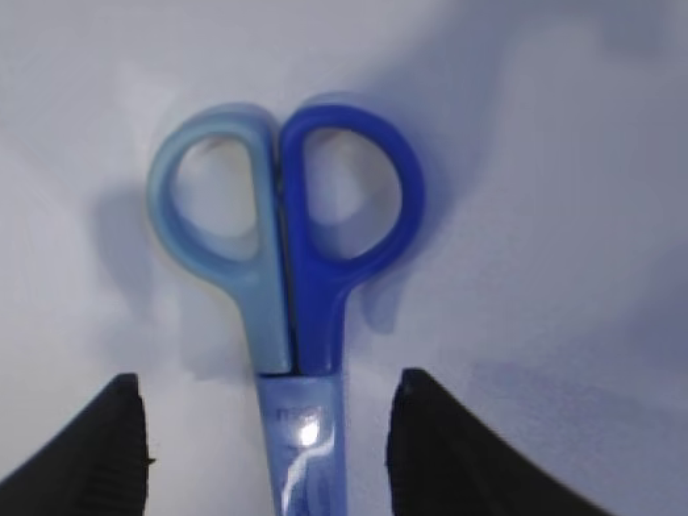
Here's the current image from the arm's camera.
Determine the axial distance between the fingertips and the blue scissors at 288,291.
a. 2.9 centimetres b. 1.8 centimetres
b.

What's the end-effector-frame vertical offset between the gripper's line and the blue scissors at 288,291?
up by 1.1 centimetres

